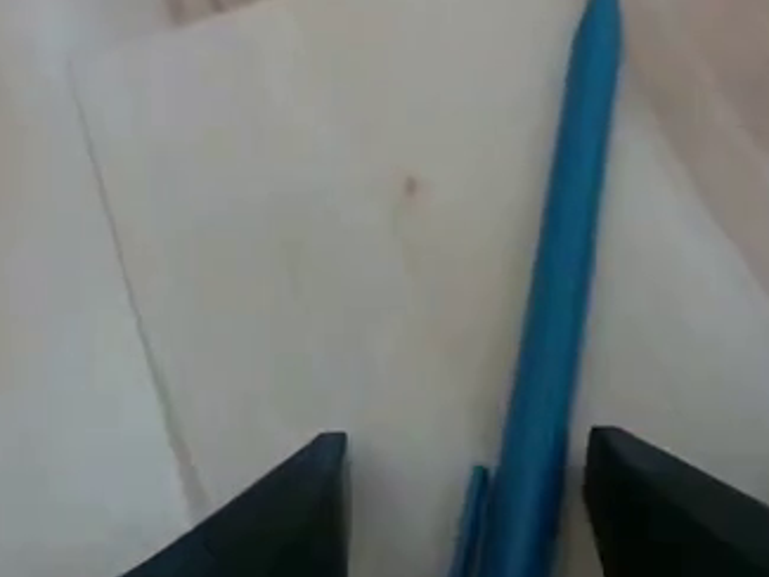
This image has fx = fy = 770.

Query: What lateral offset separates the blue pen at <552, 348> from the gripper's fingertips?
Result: Right by 0.5 inches
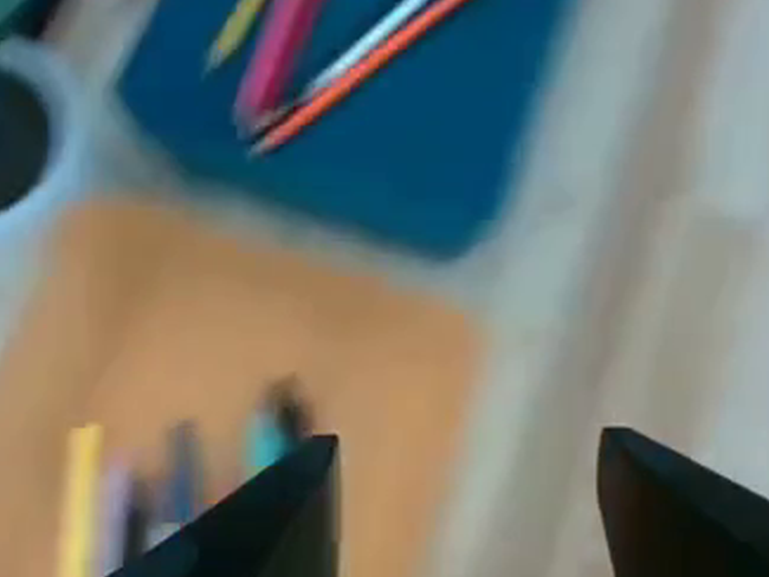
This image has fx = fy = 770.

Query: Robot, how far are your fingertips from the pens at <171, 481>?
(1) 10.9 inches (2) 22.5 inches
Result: 1
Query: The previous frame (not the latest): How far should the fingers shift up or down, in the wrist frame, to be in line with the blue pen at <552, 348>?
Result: Up by 0.7 inches
